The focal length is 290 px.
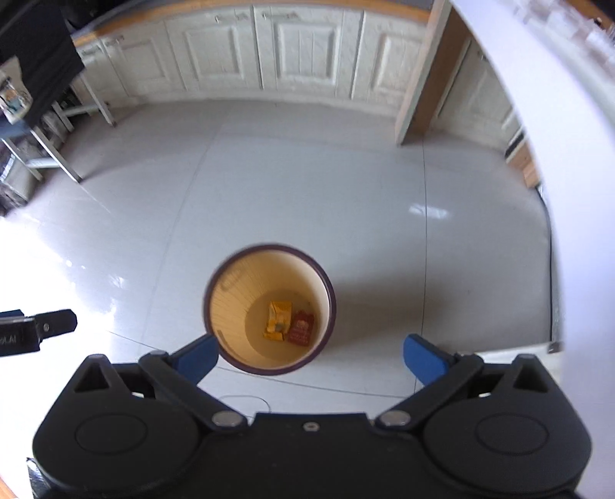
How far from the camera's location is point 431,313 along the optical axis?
0.737 metres

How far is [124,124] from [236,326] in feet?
3.576

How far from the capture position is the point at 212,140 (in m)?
0.922

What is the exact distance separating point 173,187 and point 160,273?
0.305 metres

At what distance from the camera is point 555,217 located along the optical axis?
16.1cm

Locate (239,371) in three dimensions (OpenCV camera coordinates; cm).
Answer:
(-19.1, 26.8, 67.9)

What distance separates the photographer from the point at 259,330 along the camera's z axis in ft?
2.330

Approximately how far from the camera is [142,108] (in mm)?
1005

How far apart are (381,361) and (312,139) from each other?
74.6 cm

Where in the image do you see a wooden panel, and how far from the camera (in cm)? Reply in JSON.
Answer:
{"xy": [423, 77], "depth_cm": 64.2}

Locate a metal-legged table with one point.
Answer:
[58, 157]

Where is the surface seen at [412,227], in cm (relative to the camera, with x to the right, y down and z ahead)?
(29.6, -11.8, 82.1)

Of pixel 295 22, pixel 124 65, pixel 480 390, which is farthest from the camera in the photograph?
pixel 124 65

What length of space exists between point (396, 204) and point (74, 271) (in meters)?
1.123

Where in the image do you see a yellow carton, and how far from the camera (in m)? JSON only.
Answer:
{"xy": [278, 315], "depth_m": 0.706}

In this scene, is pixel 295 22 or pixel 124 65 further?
pixel 124 65

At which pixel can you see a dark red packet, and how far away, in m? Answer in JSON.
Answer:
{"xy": [302, 327], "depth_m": 0.695}

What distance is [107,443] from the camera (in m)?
0.039

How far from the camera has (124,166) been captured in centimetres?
88.9

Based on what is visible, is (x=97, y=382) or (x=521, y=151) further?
(x=521, y=151)

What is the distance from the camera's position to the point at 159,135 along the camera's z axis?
93.9 centimetres
